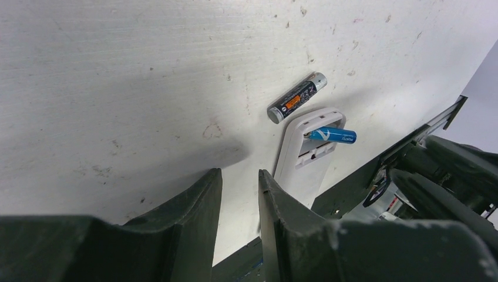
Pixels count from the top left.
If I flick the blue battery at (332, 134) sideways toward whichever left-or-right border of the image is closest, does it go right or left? Right.
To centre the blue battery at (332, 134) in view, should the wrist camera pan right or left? Right.
